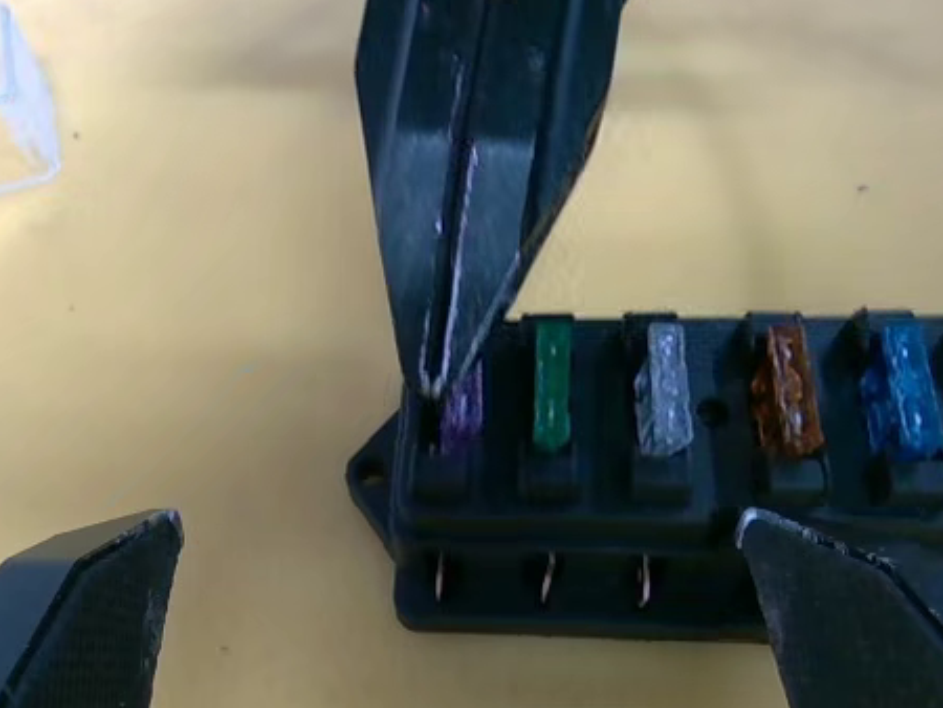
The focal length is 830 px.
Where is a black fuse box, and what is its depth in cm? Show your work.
Position in the image: (604, 541)
Edges: (698, 320), (701, 636)
Span in the image = sqrt((701 - 698)**2 + (636 - 320)**2) = 316 px
True span ~ 4.7 cm
Depth = focal length * true span / span in the image = 830 * 4.7 / 316 = 12.3 cm
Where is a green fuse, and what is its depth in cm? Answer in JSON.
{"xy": [554, 346], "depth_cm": 11.5}
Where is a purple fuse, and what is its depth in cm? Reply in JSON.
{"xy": [464, 411], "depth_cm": 11.5}
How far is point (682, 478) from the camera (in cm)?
10.8
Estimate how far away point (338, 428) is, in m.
0.150
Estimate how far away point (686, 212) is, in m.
0.167
